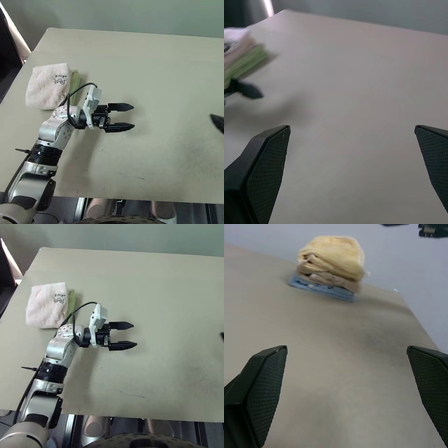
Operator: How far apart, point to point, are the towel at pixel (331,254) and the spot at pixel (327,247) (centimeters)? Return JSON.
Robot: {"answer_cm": 2.5}
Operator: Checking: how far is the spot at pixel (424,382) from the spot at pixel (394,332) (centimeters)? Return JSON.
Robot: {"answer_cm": 27.9}
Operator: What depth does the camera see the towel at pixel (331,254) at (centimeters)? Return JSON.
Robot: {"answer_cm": 39.5}
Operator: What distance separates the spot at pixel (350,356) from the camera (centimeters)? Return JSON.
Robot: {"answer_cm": 24.2}
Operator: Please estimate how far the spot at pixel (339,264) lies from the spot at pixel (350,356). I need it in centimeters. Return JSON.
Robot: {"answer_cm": 24.8}
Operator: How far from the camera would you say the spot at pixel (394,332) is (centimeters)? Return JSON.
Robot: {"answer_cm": 35.7}
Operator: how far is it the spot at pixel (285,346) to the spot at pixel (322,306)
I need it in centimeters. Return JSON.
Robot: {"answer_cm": 27.8}
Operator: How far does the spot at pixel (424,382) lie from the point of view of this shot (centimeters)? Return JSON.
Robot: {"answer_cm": 8.8}
